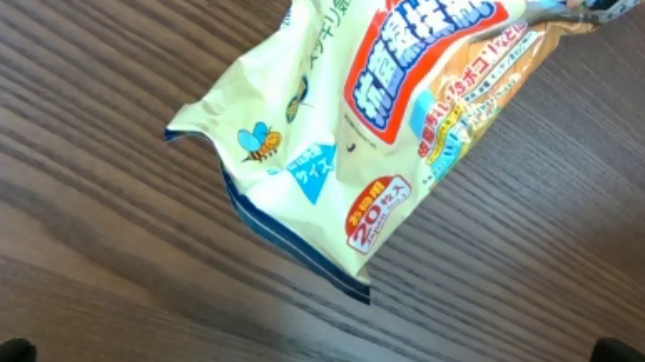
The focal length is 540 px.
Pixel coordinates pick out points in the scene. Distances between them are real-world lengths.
Input: How far from the point at x=578, y=99 is the point at x=181, y=189?
Output: about 213 mm
Input: What depth does the camera see the point at x=473, y=257 at?
Output: about 318 mm
Input: the depth at the point at x=604, y=301?
Output: about 363 mm
Input: What's the distance to the point at x=487, y=52 from the camera position?
Output: about 244 mm
Input: Distance, the point at x=137, y=94 to the point at x=487, y=52?
Output: about 155 mm
